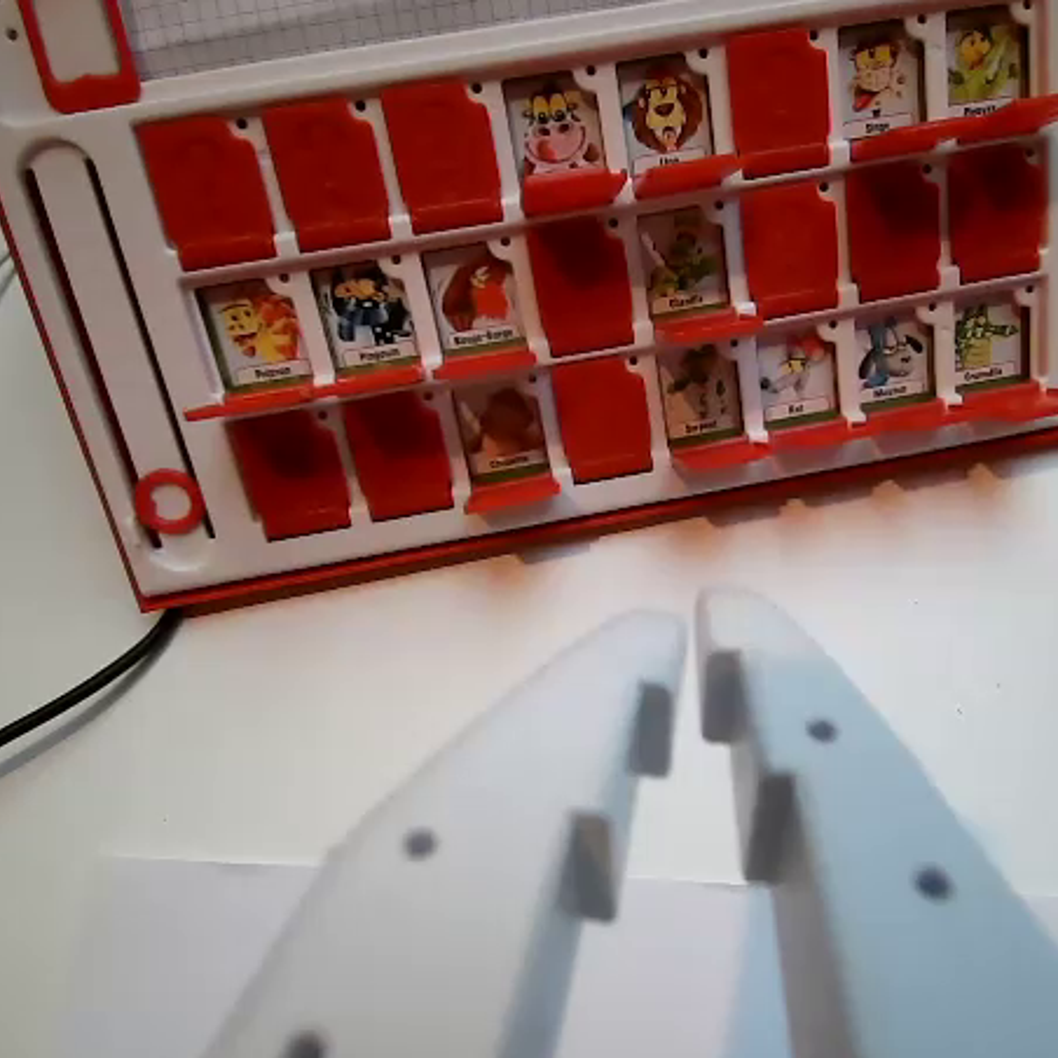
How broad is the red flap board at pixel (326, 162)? 27 mm.
